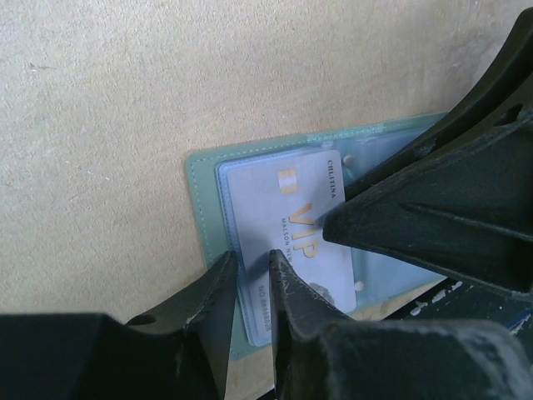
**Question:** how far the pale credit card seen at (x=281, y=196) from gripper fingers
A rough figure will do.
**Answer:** Something like 0.03m.

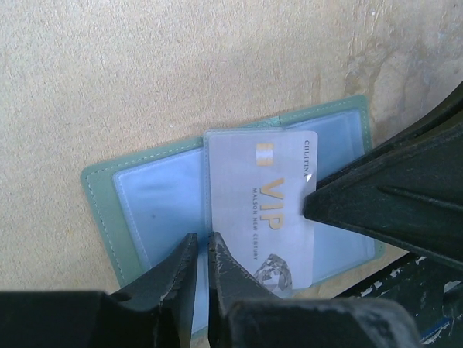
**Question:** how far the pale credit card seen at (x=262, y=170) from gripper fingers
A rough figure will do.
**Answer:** Something like 0.05m.

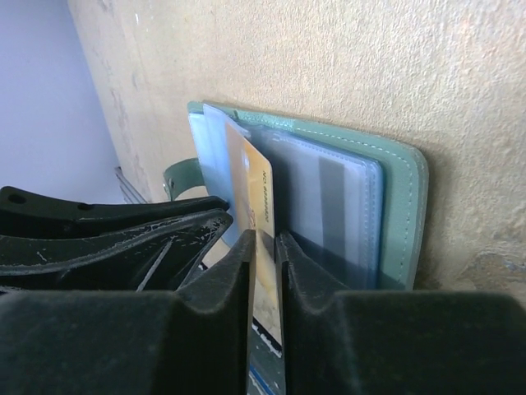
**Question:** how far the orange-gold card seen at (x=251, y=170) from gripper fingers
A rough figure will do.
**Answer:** Something like 0.03m.

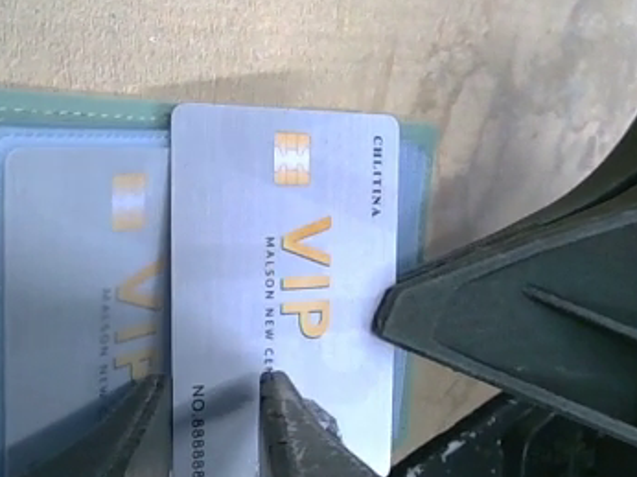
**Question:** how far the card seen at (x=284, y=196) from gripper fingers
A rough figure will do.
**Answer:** Something like 0.04m.

